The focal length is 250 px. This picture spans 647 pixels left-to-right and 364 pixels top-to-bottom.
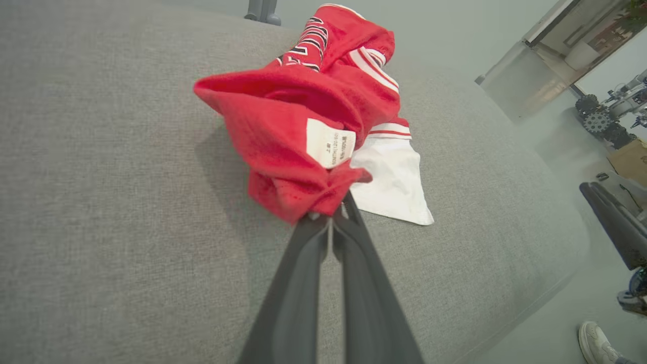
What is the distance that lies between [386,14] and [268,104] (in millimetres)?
780

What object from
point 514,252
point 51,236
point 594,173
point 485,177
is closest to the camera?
point 51,236

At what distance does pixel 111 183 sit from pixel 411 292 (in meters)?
0.253

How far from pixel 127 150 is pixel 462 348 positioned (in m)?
0.337

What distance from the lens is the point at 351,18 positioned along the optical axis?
0.317 m

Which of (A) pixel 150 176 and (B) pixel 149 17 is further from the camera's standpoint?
(B) pixel 149 17

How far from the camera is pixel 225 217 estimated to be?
0.603 feet

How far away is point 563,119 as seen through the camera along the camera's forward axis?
2.358 metres

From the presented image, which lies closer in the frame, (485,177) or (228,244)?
(228,244)

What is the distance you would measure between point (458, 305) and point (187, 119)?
30.8 centimetres

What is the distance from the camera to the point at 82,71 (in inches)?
7.93

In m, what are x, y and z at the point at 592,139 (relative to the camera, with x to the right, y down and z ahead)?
(2.742, -0.349, 2.382)

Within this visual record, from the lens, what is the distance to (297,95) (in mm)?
155

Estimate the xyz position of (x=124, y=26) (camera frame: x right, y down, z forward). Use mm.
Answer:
(-210, -156, 250)

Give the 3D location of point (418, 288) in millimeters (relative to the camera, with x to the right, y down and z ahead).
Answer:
(87, 105, 225)

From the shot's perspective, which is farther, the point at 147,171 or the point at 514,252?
the point at 514,252

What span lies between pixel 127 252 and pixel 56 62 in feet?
0.602

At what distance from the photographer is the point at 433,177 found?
0.302 meters

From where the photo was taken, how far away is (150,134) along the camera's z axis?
0.195 metres

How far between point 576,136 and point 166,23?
10.707 ft

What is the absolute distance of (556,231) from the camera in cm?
38.2

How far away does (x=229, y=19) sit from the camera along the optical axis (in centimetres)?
33.8

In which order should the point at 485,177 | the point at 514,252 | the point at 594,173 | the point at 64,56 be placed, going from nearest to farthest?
the point at 64,56 < the point at 514,252 < the point at 485,177 < the point at 594,173
